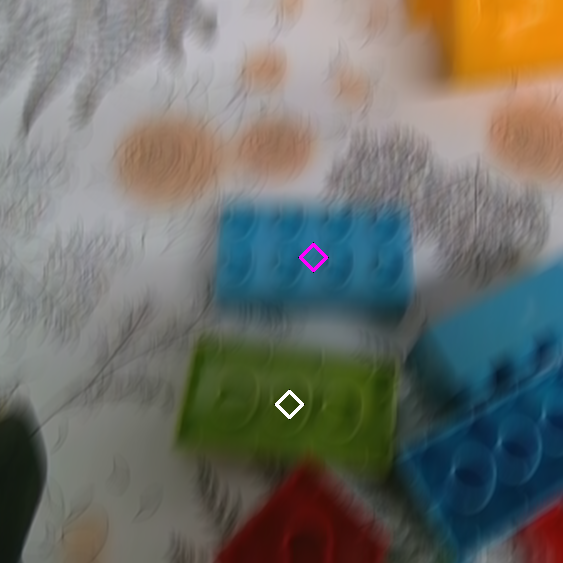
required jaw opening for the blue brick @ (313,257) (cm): 3.5
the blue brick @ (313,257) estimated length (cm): 6.1
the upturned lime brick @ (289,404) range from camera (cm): 19.8
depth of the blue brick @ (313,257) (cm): 21.1
